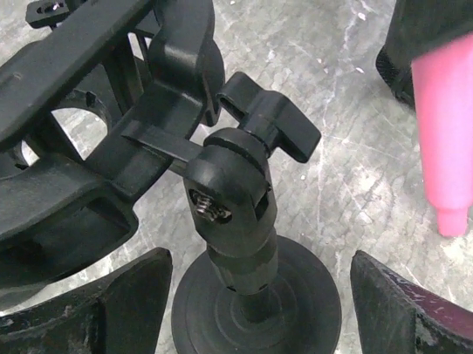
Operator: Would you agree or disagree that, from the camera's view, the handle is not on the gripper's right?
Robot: disagree
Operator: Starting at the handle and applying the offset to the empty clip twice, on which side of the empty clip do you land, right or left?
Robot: left
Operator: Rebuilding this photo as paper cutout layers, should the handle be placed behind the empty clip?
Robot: yes
